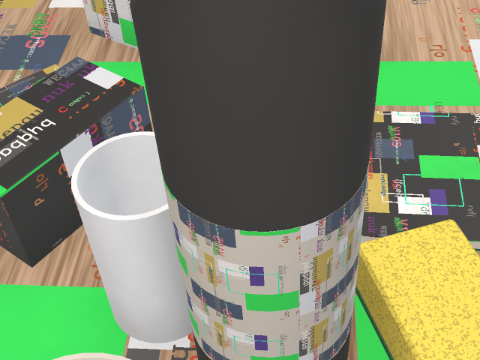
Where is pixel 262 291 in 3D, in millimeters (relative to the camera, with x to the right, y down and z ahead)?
(9, 47, 283)

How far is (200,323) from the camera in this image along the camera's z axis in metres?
0.330

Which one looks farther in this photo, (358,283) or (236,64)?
(358,283)

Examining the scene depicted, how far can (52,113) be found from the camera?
1.474 feet

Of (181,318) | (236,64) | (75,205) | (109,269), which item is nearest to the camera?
(236,64)

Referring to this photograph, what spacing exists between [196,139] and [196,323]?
0.135 metres

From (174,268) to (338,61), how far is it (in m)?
0.183

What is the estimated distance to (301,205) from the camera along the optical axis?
9.79 inches

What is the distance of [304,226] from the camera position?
25.7 cm

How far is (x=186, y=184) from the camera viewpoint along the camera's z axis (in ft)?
0.836

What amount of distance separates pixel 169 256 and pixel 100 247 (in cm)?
3.6

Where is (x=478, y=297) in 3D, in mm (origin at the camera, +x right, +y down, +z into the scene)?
(129, 63, 365)

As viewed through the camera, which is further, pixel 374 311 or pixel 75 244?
pixel 75 244

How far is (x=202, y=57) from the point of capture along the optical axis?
20.5cm

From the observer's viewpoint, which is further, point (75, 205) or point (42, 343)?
point (75, 205)

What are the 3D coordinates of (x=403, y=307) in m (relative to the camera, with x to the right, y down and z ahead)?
(0.088, 0.068, 0.364)

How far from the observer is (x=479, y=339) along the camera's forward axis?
0.347 metres

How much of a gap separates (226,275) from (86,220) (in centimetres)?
9.4

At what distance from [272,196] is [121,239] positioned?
0.119 metres

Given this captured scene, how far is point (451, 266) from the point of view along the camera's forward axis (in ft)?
1.249

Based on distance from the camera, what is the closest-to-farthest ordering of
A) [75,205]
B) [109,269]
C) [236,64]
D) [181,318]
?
[236,64], [109,269], [181,318], [75,205]

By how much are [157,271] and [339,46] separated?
18.8cm

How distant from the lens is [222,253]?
27.2cm
